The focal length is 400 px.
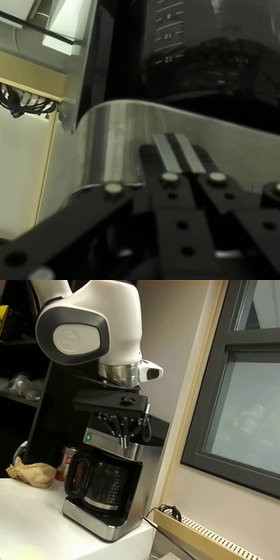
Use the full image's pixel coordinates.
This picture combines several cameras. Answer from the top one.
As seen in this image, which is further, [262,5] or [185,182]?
[262,5]

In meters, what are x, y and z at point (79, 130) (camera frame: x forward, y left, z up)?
(0.197, 0.031, 0.004)

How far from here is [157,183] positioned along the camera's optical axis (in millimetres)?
131

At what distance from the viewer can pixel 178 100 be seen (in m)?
0.26

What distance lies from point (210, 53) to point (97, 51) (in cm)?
7.6

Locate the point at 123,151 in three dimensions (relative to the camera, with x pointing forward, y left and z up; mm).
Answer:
(178, 8, -5)

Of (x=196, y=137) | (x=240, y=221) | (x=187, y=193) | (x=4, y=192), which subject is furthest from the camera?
(x=4, y=192)

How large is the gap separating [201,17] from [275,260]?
210mm

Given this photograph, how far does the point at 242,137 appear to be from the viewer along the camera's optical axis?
0.650ft

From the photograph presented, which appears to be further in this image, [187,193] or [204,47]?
[204,47]

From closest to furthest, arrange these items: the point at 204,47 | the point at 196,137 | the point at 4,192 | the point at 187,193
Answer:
the point at 187,193, the point at 196,137, the point at 204,47, the point at 4,192

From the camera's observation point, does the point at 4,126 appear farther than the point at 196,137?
Yes

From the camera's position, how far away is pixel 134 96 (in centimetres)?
27.9

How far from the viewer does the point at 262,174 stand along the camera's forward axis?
0.633 feet

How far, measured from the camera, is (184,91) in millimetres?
260

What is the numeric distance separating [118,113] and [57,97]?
418 mm

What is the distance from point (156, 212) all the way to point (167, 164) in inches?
1.43

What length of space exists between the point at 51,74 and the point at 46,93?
46mm

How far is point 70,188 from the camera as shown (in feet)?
0.59

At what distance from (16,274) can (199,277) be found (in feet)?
0.13

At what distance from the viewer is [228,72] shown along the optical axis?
0.850ft

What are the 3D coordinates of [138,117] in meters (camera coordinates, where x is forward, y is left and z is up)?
(0.186, 0.001, 0.011)

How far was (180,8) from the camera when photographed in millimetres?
279
